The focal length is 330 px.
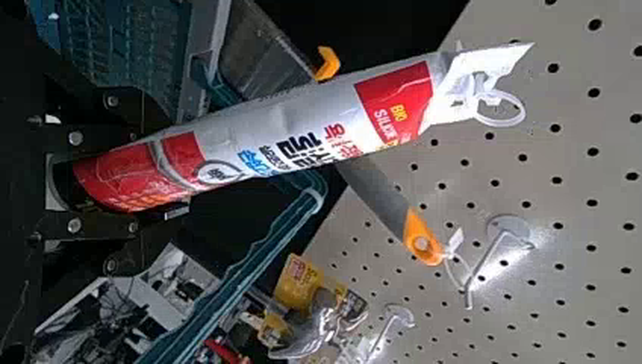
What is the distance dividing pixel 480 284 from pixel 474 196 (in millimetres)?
100

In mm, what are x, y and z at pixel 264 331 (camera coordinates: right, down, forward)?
(-64, 169, 367)

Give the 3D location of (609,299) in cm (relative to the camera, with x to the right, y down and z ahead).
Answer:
(23.5, 9.7, 26.5)

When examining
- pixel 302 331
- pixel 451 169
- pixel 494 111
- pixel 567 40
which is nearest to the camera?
pixel 567 40

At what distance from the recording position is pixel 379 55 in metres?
0.280

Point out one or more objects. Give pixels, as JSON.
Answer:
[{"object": "clear ring", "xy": [503, 108]}]

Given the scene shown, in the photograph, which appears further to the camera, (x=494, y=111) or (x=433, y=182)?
(x=433, y=182)

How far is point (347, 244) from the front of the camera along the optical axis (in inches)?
14.66

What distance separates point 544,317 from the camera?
0.985ft

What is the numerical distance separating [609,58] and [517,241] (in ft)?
0.487

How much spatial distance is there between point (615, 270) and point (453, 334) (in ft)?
0.560

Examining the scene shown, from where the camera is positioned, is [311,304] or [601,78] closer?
[601,78]

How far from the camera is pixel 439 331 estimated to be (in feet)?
1.214

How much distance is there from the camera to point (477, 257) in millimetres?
300

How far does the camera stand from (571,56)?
0.207 meters

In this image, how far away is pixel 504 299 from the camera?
0.311 m

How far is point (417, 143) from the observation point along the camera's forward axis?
27.7 centimetres

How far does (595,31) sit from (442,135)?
109 millimetres
